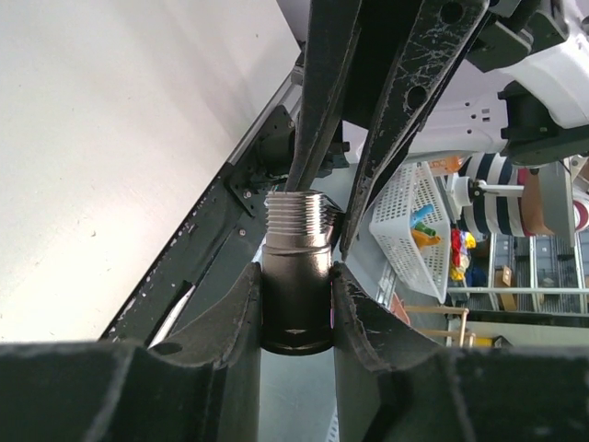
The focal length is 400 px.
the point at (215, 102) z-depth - 0.544 meters
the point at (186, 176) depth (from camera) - 0.492 meters
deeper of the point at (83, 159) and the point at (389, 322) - the point at (83, 159)
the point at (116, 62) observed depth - 0.426 meters
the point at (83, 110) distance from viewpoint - 0.393 meters
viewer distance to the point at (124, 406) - 0.036 meters
